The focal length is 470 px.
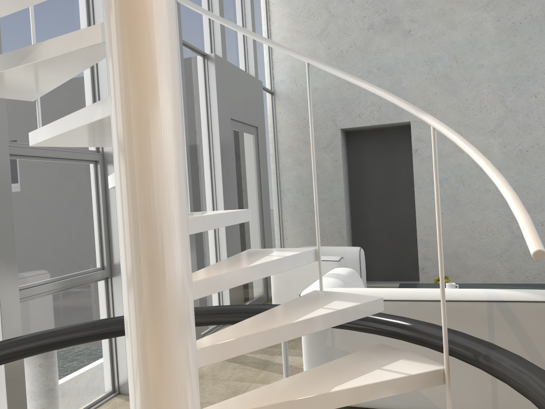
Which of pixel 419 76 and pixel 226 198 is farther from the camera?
pixel 419 76

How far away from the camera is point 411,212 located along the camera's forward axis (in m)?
6.35

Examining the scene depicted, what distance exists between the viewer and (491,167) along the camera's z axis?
1.35 metres

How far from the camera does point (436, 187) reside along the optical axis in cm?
167

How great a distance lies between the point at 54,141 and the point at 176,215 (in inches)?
37.9

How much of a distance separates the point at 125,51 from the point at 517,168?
214 inches

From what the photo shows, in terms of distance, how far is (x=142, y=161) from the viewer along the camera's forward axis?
1.28 m

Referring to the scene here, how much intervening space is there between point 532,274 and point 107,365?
4.84 meters

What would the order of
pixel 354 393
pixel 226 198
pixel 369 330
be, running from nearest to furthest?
pixel 354 393
pixel 369 330
pixel 226 198

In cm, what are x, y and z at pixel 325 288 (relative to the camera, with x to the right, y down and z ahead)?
(30, 48, 267)

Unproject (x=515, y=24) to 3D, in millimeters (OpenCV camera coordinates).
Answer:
(2861, -2117, 5546)

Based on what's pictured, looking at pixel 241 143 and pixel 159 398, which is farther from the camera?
pixel 241 143

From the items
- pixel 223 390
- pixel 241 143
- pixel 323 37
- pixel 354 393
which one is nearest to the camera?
pixel 354 393

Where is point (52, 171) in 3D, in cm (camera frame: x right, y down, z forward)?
(-129, -19, 277)

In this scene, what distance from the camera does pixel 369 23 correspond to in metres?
6.10

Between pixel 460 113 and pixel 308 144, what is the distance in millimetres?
1938

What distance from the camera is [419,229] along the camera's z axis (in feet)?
19.7

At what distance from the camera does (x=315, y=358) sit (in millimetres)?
2623

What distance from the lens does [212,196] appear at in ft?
15.4

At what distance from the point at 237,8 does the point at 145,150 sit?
4.82 metres

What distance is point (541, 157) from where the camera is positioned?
18.1 feet

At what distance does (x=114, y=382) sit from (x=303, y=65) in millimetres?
4715

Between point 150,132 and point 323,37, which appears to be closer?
point 150,132
